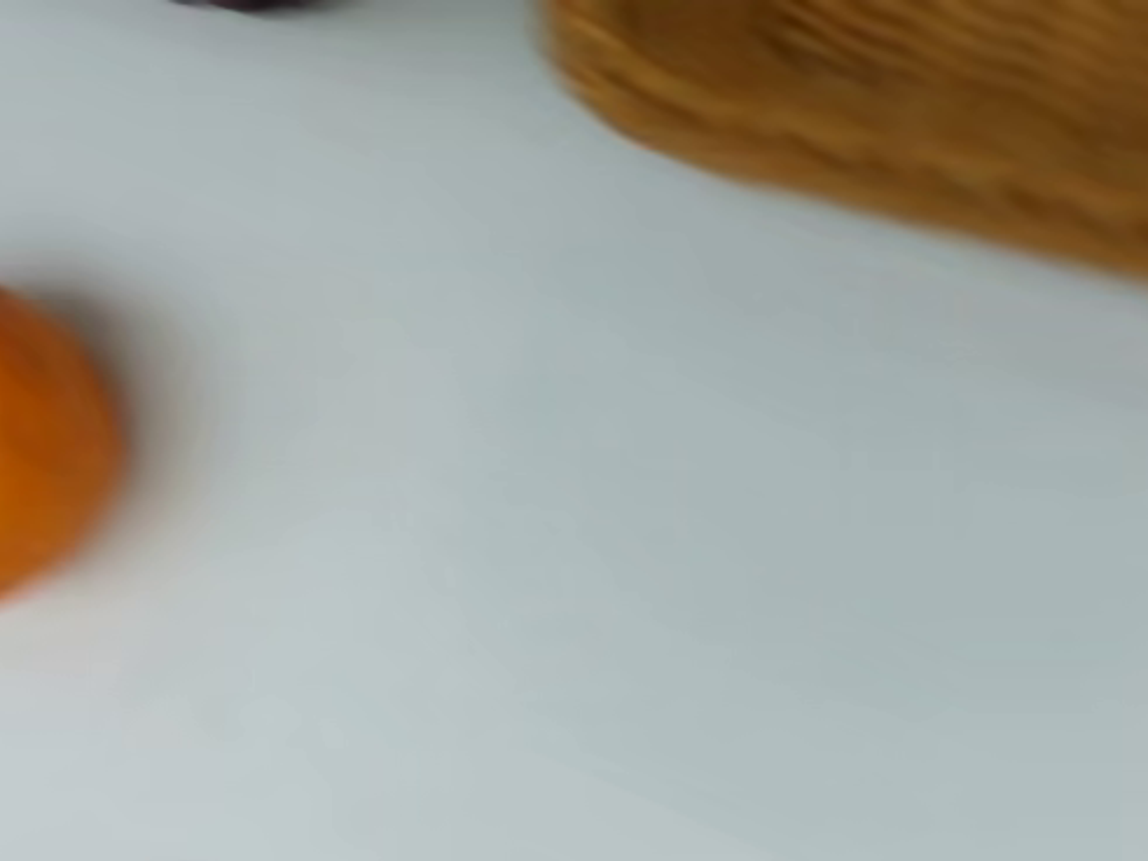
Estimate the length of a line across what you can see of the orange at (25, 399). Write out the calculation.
Actual size ≈ 5.8 cm
Opposite edges: (25, 300), (25, 581)
Size in pixels = 581 − 300 = 281 px
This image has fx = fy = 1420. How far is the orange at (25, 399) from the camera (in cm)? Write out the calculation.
Distance = focal length × actual size / size in pixels = 1420 × 5.8 / 281 = 29.3 cm
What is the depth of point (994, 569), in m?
0.311
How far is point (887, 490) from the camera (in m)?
0.312
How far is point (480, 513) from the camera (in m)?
0.314
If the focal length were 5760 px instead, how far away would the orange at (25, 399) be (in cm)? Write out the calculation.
Distance = focal length × actual size / size in pixels = 5760 × 5.8 / 281 = 118.9 cm
